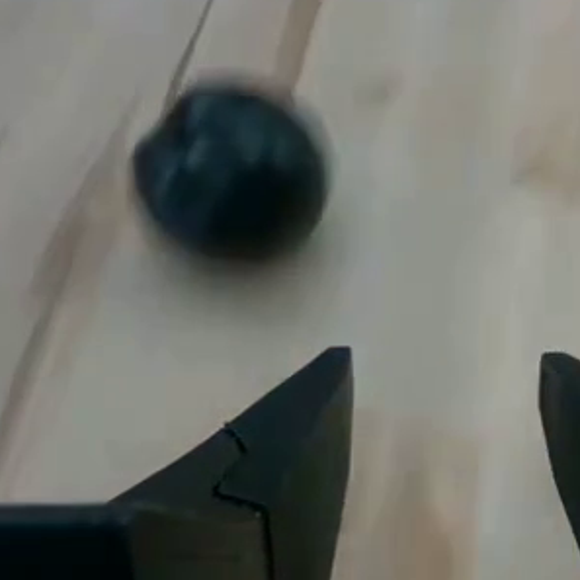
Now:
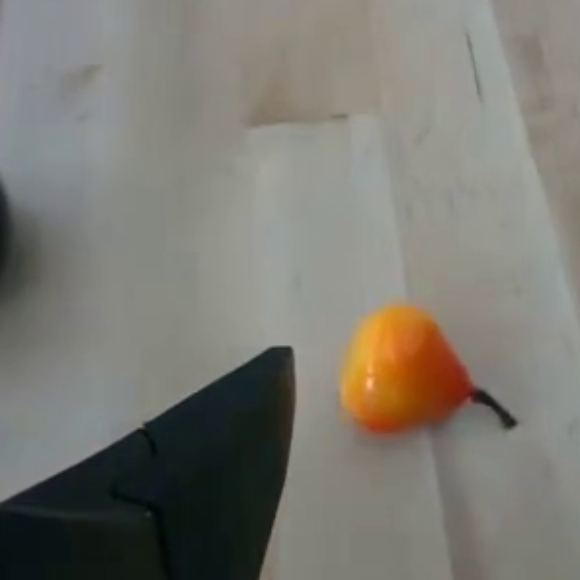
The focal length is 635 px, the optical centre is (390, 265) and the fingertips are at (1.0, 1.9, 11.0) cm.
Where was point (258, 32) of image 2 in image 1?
[538, 100]
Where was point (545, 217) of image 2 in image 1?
out of view
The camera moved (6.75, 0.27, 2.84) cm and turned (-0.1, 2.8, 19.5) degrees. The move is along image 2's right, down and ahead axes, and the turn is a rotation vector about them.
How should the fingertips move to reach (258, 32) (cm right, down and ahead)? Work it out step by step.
Match in image 1: (538, 100)
Lens distortion: small
With the camera's turn undone = (538, 100) rotated by (0.1, -2.8, -19.5) degrees = (443, 66)
Shift in x = 443 - 258 = 185 px
Pixels from centre = 443 - 390 = 53 px
Depth = (focal length * move right - pixels from centre * move ahead) / shift = (635 * 6.75 - 53 * 2.84) / 185 = (4286.25 - 150.52) / 185 = 4135.73 / 185 = 22.4 cm
Right of the camera = (x - centre x) * depth / focal length = (258 - 390) * 22.4 / 635 = -4.7 cm
Down from the camera = (y - centre y) * depth / focal length = (32 - 265) * 22.4 / 635 = -8.2 cm
Offset = (right, down, depth) - fingertips = (-4.7, -8.2, 22.4) - (1.0, 1.9, 11.0) = (-5.7, -10.1, 11.4) cm
Would closing now pinch that exact spot? no
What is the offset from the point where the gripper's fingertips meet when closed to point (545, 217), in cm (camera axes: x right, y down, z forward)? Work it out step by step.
Match in image 1: out of view, so can't triangulate
Depth: about 18.8 cm
Right of the camera = (x - centre x) * depth / focal length = (545 - 390) * 18.8 / 635 = 4.6 cm
Down from the camera = (y - centre y) * depth / focal length = (217 - 265) * 18.8 / 635 = -1.4 cm
Offset = (right, down, depth) - fingertips = (4.6, -1.4, 18.8) - (1.0, 1.9, 11.0) = (3.6, -3.3, 7.8) cm
Would closing now pinch that exact spot? no
